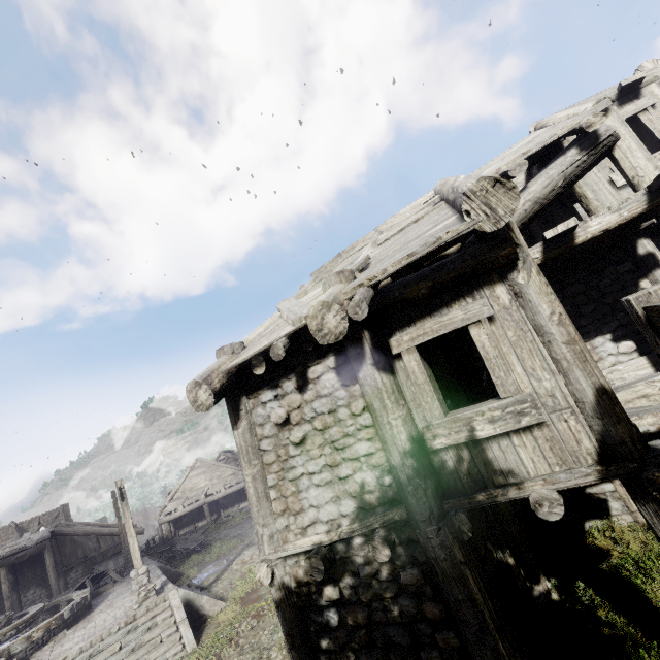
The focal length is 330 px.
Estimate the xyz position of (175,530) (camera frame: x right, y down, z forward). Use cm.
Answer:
(-1546, 2011, 3309)

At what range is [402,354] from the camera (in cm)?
453

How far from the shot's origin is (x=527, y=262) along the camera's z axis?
12.7 feet

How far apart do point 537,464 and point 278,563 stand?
3900mm

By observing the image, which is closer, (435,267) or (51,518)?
(435,267)

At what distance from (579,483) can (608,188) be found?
7110 mm

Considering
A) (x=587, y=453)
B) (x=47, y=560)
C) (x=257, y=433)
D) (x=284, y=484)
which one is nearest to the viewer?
(x=587, y=453)

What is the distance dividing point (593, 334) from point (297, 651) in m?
8.08

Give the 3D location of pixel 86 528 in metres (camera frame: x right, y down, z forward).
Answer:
(-19.70, 16.04, 26.66)

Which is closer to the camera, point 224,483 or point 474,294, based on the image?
point 474,294

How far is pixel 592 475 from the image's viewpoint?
336 centimetres

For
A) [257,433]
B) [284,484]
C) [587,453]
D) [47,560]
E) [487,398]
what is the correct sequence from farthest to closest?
[47,560] → [487,398] → [257,433] → [284,484] → [587,453]

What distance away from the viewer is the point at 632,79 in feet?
22.7

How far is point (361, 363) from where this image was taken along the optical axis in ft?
14.9

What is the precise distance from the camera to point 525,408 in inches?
147

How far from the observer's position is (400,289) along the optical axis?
4.51 metres

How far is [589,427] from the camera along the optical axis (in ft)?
11.5

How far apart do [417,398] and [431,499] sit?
4.01 ft

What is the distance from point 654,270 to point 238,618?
53.5 feet

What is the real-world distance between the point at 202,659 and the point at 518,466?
489 inches

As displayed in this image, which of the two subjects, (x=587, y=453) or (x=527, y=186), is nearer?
(x=587, y=453)

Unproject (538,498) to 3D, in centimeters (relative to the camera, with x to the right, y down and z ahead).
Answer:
(224, 181, 355)

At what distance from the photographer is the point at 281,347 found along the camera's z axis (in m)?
4.60
